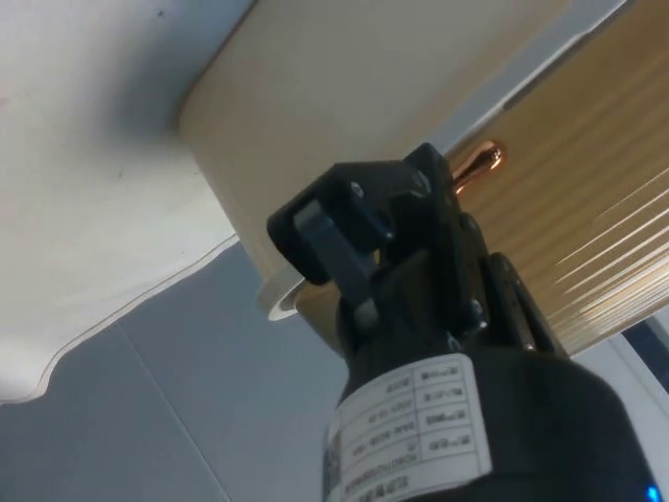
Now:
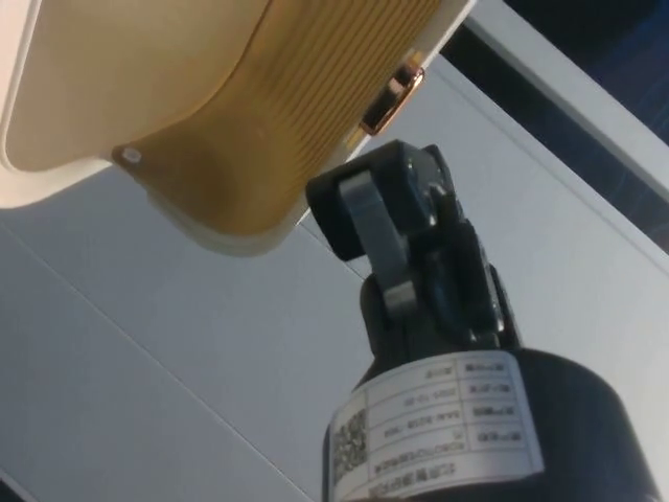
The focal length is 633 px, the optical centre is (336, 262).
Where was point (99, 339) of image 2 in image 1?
[149, 414]
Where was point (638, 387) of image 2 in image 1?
out of view
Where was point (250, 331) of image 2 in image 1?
[297, 443]
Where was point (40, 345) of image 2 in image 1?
[90, 406]
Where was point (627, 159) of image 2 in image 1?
out of view
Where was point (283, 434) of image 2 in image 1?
out of view
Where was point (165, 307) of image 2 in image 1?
[221, 399]
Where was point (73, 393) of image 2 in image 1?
[107, 463]
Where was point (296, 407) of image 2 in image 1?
out of view
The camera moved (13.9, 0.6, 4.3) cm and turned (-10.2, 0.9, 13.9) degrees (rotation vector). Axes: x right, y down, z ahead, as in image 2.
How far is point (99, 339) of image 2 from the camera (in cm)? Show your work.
In image 1: (149, 414)
Lens distortion: small
Without the rotation = (149, 414) rotated by (10.2, -0.9, -13.9) degrees = (172, 340)
Shift in x = 172 - 99 = 73 px
Pixels from centre = 172 - 336 = -164 px
Depth = (focal length * move right - pixels from centre * move ahead) / shift = (633 * 13.9 - (-164) * 4.3) / 73 = (8798.7 - (-705.2)) / 73 = 9503.9 / 73 = 130.2 cm
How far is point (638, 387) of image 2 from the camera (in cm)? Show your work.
In image 1: out of view, so can't triangulate
Estimated depth: about 127.0 cm
